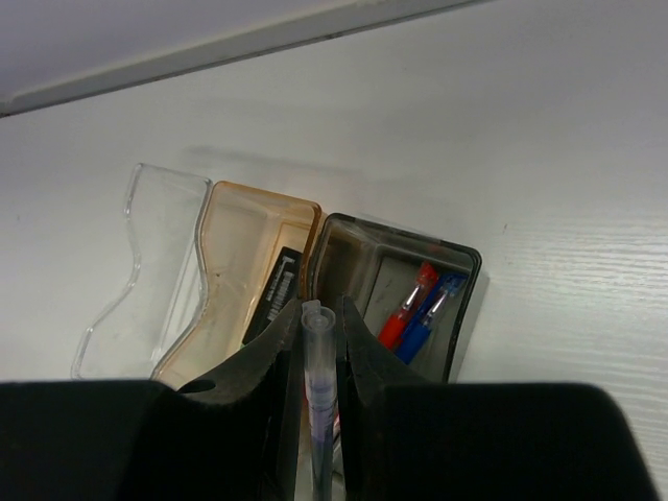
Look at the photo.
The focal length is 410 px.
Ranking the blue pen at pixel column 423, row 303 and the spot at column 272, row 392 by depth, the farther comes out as the blue pen at pixel column 423, row 303.
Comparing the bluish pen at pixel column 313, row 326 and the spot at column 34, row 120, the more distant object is the spot at column 34, row 120.
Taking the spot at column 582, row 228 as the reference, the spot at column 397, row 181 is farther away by 53 mm.
